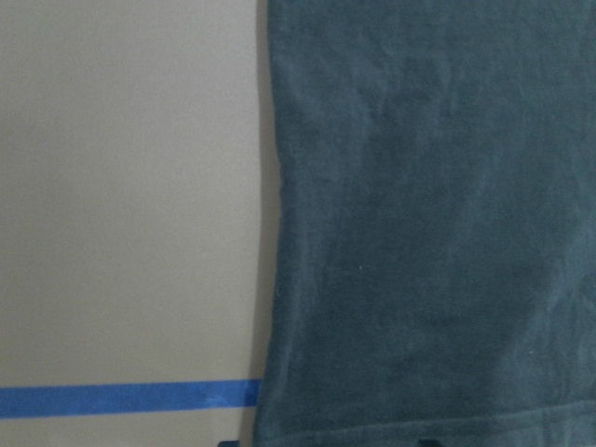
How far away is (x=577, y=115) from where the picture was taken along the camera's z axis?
8.91 inches

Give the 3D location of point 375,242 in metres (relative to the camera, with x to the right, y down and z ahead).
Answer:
(0.033, 0.007, 0.185)

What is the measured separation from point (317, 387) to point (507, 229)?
0.117 meters

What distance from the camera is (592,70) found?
0.234 m

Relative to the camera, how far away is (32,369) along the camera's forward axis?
14.3 centimetres

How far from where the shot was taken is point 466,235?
198mm

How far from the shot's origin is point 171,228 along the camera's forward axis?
161mm

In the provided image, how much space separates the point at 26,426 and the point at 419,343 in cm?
14.8

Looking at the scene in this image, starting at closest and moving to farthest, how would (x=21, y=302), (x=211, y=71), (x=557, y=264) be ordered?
(x=21, y=302) → (x=211, y=71) → (x=557, y=264)

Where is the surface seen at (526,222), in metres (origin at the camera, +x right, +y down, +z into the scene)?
(0.110, -0.002, 0.209)

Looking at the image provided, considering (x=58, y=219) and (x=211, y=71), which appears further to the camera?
(x=211, y=71)

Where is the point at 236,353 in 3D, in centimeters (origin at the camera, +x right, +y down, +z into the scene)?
(-2.3, 4.8, 16.2)

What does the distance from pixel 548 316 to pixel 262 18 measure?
18.8cm

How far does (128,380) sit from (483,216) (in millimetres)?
165

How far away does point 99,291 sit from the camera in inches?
5.96

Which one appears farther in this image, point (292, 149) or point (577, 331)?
point (577, 331)

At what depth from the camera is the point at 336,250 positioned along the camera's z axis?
7.10 inches

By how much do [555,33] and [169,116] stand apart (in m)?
0.206

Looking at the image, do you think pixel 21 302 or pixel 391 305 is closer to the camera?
pixel 21 302

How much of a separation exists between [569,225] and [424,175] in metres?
0.083

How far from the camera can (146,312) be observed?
0.155 metres

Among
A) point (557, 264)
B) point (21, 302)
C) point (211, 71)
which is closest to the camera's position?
point (21, 302)

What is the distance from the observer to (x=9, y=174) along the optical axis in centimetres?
14.8
